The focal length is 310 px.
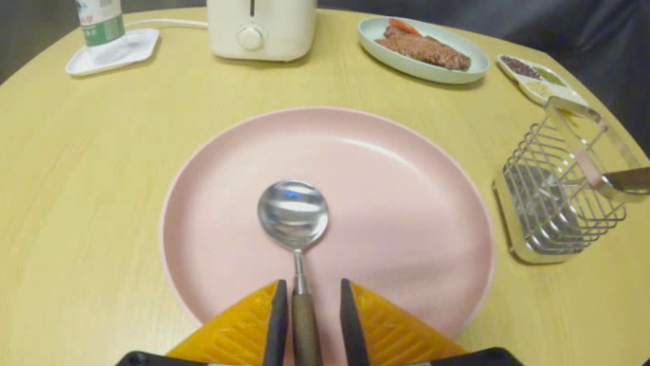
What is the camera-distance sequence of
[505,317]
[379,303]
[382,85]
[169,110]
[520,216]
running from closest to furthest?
1. [379,303]
2. [505,317]
3. [520,216]
4. [169,110]
5. [382,85]

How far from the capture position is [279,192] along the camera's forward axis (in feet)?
0.658

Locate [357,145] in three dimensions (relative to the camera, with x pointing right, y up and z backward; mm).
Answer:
(26, 34, -247)

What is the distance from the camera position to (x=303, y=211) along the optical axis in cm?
19.5

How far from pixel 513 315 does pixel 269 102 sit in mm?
301

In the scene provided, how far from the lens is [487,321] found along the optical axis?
167 millimetres

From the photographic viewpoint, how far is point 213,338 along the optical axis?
92 millimetres

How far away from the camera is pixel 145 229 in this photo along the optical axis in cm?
18.4

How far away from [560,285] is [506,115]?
26.1 cm

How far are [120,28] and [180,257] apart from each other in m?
0.370

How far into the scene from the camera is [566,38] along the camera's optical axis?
59.4 cm

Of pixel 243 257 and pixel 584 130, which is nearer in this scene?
pixel 243 257

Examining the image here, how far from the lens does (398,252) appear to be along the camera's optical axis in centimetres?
19.0

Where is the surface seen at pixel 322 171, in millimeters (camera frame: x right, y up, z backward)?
(-2, 10, -228)

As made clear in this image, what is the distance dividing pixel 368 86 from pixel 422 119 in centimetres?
8.0

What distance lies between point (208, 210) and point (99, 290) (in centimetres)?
10.0

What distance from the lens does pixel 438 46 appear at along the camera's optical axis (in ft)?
1.174

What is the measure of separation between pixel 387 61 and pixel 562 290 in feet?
1.162

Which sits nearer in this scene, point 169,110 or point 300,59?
point 169,110

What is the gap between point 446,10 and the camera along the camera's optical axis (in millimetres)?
611

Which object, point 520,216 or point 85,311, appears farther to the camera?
point 520,216

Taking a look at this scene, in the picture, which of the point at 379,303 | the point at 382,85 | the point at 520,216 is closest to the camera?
the point at 379,303

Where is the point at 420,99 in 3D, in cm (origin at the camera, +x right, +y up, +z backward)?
(11.2, 11.1, -33.8)
